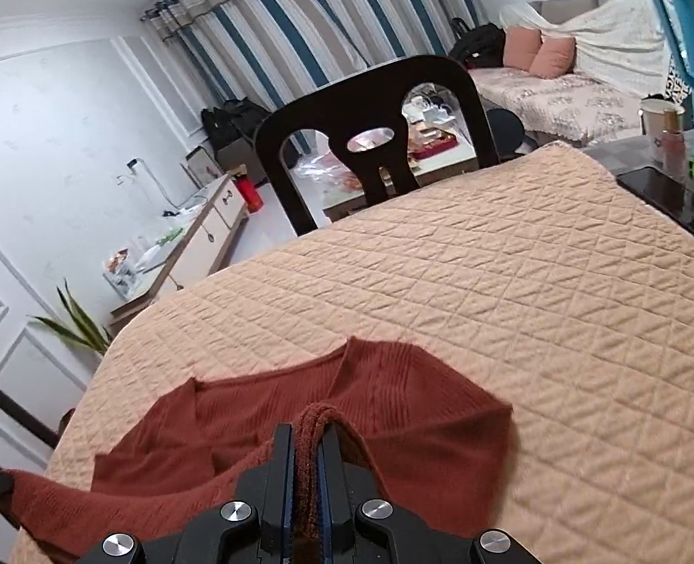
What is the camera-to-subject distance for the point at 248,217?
10.200ft

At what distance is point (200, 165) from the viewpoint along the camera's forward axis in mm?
3177

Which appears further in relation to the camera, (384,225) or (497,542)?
(384,225)

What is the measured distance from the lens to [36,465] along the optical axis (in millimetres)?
992

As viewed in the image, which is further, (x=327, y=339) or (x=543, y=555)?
(x=327, y=339)

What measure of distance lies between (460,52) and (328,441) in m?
3.548

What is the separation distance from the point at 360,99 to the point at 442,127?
1109 mm

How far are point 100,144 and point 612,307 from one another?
2.711m

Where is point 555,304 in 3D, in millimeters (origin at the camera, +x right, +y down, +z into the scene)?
(167, 12, 271)

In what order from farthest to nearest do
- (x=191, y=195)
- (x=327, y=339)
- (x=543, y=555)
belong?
(x=191, y=195), (x=327, y=339), (x=543, y=555)

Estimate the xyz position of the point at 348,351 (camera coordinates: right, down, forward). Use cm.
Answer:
(0.2, 5.6, 30.5)

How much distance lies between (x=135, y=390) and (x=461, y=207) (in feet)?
1.556

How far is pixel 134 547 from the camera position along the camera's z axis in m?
0.053

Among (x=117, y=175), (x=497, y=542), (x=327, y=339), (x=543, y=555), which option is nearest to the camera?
(x=497, y=542)

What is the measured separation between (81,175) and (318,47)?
8.758 feet

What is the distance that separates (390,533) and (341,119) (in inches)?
24.32

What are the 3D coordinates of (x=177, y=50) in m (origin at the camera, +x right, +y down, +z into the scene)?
(-1.687, -2.584, 3.244)

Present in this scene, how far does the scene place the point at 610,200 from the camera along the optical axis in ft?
1.106

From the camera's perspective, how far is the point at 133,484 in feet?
0.884

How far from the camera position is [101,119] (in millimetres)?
2089

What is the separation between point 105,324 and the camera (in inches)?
64.25

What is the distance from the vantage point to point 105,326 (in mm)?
1623

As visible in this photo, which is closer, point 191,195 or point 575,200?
point 575,200
